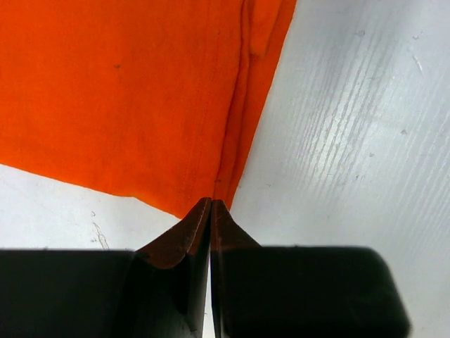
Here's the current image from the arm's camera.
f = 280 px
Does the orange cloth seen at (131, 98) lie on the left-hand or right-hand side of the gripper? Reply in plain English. Horizontally, the orange cloth seen at (131, 98) is offset from the gripper to the left.
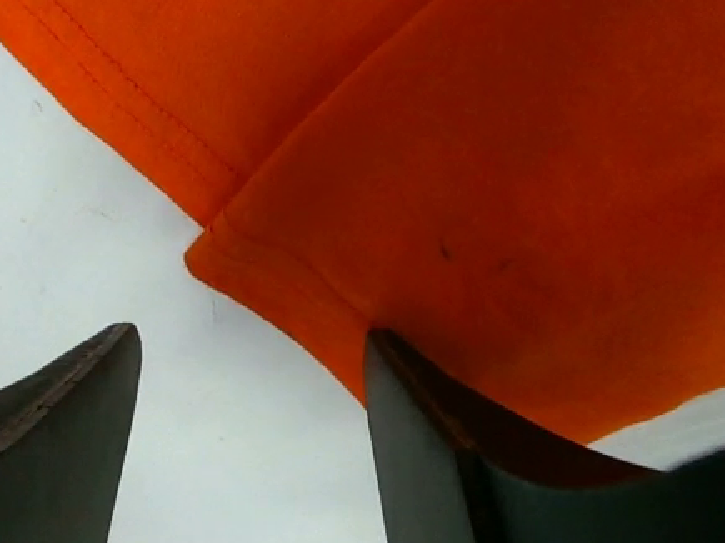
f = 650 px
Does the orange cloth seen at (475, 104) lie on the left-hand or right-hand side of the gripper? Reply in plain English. Horizontally, the orange cloth seen at (475, 104) is offset from the gripper to the right.
